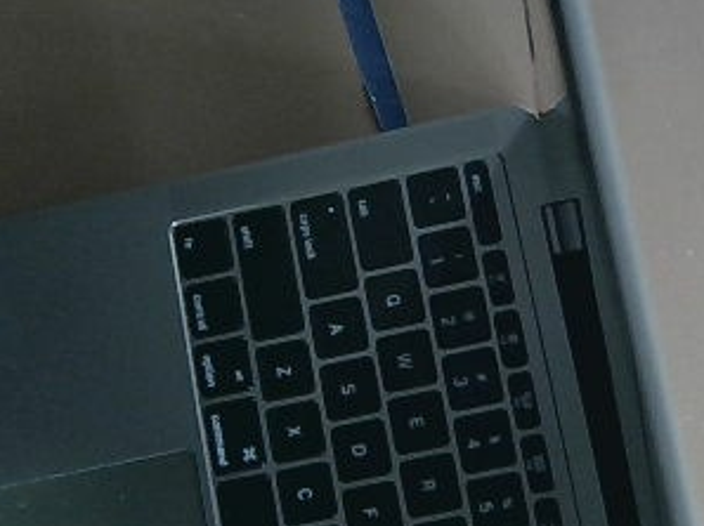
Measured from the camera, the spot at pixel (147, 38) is 379 mm away.
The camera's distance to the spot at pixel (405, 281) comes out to 337 mm.
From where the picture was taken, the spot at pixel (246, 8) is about 373 mm away.
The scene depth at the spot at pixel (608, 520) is 312 mm.
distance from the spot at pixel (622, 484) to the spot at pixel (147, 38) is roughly 211 mm
